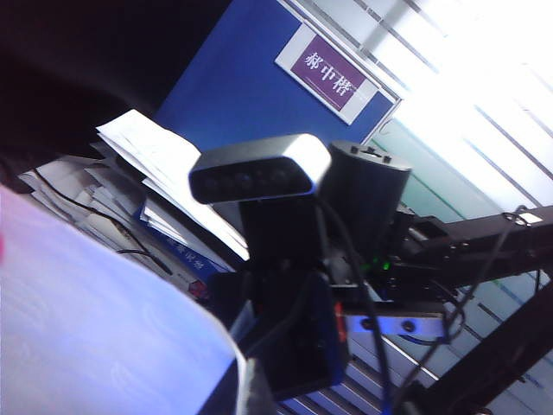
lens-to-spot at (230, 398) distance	3.1 inches
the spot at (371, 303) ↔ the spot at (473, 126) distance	28.2 inches
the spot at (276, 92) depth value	28.2 inches
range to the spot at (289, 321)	7.1 inches
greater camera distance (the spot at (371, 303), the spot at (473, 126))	The spot at (473, 126)
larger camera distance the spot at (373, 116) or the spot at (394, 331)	The spot at (373, 116)
